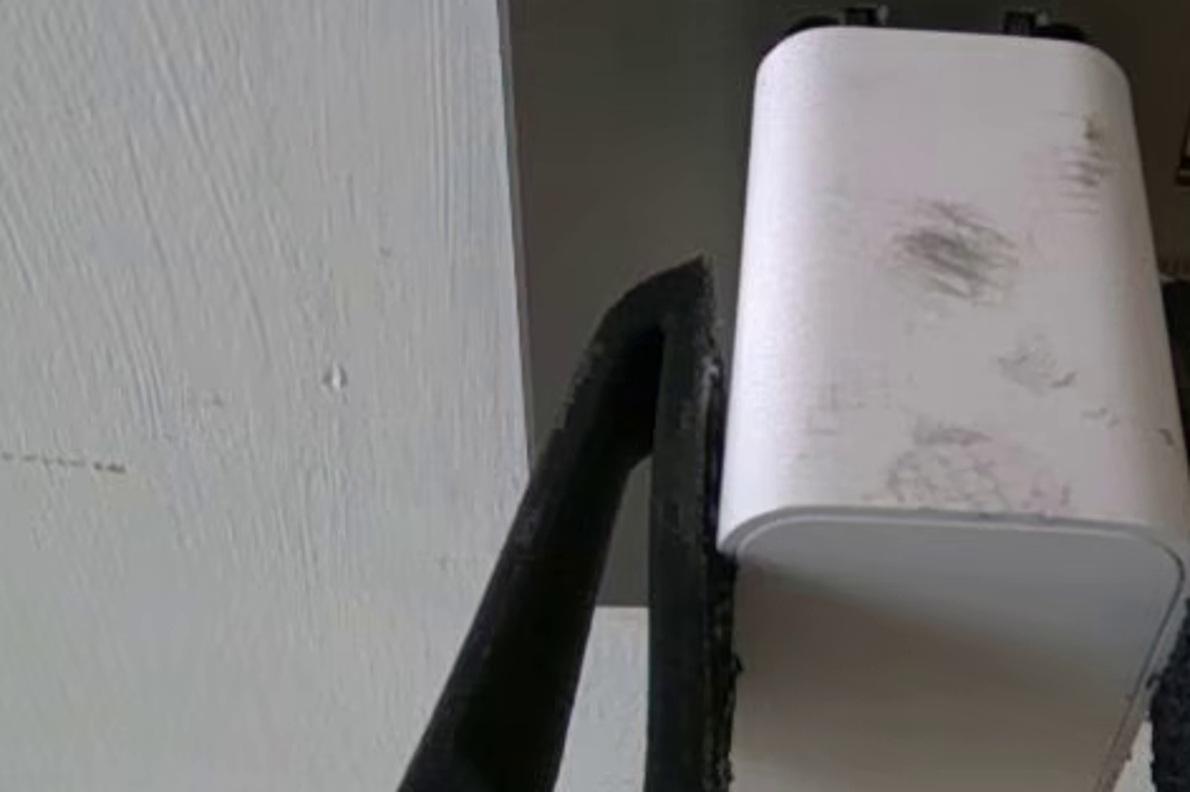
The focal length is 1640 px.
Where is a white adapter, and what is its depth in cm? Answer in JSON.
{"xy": [961, 541], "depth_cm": 9.8}
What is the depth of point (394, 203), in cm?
15.5
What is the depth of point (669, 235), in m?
0.15
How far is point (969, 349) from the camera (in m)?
0.10
